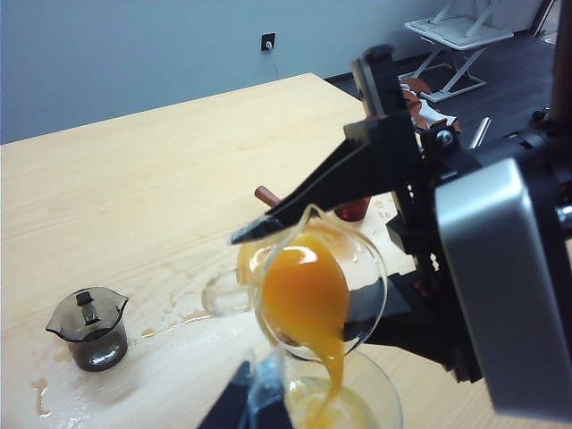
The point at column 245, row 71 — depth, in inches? about 89.8 inches
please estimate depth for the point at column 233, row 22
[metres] about 2.066 metres
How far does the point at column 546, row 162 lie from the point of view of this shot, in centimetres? about 17.0 centimetres
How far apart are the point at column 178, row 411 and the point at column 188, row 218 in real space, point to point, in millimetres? about 263 millimetres
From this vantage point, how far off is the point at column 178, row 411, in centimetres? about 37.4 centimetres
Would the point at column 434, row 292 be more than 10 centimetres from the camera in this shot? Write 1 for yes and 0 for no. 1
